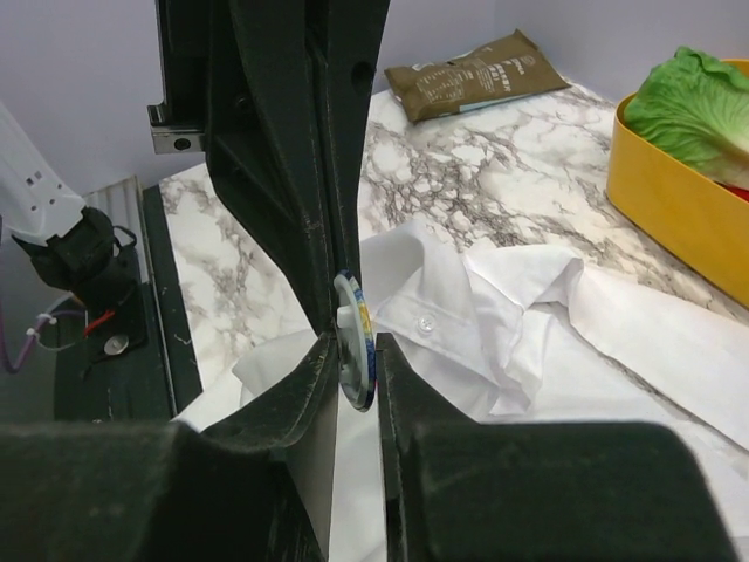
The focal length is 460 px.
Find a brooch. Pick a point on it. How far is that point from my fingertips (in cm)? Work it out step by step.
Where the fingertips would meet: pixel (358, 344), depth ≈ 14.9 cm
Brooch: pixel (356, 340), depth ≈ 13.5 cm
Forward = object depth - fingertip depth = 13.5 - 14.9 = -1.4 cm
Right of the fingertips ≈ 0.0 cm
Down from the fingertips ≈ -0.3 cm
Total distance = √(forward² + right² + down²) = √((-1.4)² + 0.0² + (-0.3)²) = 1.4 cm
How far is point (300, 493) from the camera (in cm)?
7.0
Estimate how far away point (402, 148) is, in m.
0.729
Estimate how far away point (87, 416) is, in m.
0.499
